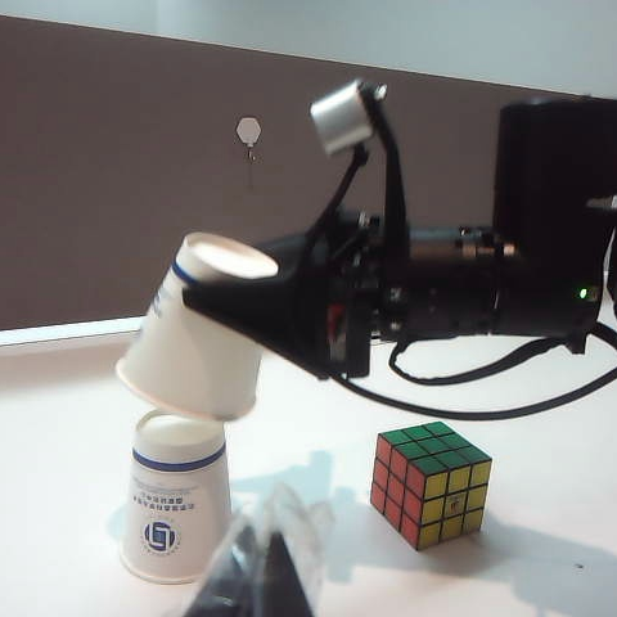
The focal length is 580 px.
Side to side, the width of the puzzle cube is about 7.6 centimetres.
